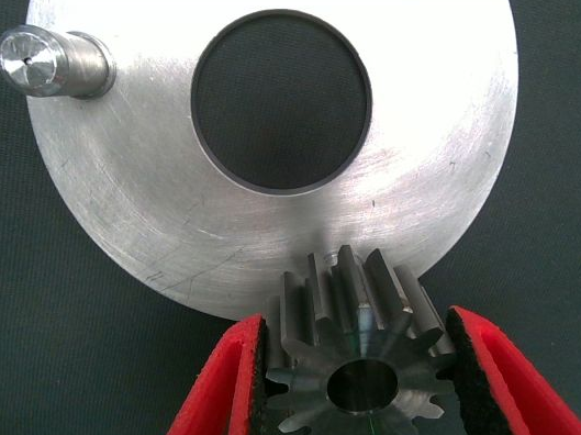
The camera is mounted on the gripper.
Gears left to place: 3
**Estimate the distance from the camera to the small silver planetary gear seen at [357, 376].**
Approx. 89 millimeters.

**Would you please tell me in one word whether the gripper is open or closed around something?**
Closed

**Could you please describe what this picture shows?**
A gripper with red and black fingers holds a silver toothed gear beside a round metal plate that has a large central hole and an upright pin, all over a dark surface.

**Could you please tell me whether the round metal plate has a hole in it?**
Yes, the round metal plate has a large hole in it.

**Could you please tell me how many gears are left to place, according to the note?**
3 gears

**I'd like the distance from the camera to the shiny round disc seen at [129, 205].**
Approx. 129 millimeters.

